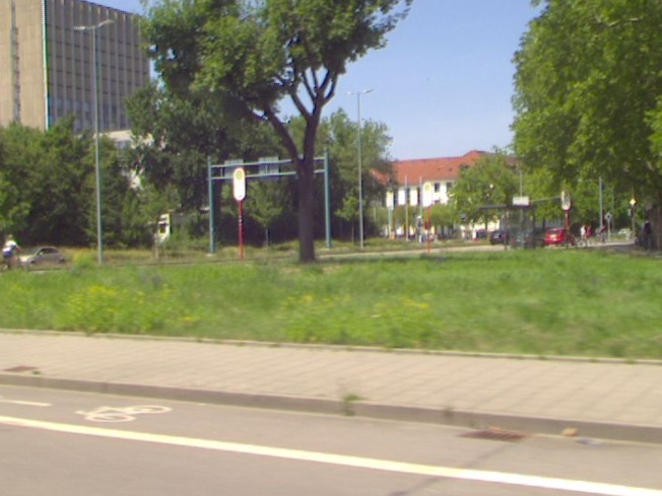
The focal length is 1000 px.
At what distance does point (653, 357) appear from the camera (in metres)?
11.0

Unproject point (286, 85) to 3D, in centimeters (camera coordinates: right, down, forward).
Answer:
(-144, -504, 3210)

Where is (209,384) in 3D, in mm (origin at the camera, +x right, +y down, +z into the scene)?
(-1279, 1384, 10392)

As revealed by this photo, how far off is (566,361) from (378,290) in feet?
32.6

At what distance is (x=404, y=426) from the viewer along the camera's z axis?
876cm

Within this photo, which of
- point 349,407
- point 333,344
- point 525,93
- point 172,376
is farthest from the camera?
point 525,93

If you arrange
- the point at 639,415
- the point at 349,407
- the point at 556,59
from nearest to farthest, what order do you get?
the point at 639,415 < the point at 349,407 < the point at 556,59

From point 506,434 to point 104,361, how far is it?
5.83 m

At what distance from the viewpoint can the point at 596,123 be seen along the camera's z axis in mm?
48108

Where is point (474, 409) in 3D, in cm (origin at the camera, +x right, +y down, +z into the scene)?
(125, 136, 880)

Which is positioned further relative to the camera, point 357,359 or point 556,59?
point 556,59

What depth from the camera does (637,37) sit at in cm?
3650

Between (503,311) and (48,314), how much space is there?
24.6 ft

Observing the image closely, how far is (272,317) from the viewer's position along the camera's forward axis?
15.7 metres

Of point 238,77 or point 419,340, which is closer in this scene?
point 419,340

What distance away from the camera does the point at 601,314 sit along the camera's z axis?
1543 centimetres

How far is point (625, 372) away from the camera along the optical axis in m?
10.5

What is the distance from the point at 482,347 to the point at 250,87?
65.0 feet

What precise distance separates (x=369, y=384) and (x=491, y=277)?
15621 millimetres

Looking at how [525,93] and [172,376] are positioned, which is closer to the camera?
[172,376]

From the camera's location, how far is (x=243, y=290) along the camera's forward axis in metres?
20.2

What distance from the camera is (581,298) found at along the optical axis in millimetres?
19830

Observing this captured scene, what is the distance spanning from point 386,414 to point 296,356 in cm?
346
